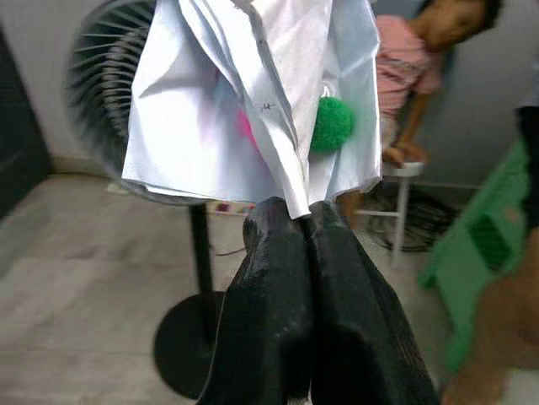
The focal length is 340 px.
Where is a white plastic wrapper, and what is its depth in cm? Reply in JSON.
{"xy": [220, 61], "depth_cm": 10.0}
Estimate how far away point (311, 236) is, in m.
0.075
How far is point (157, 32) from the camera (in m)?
0.119
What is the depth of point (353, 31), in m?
0.122
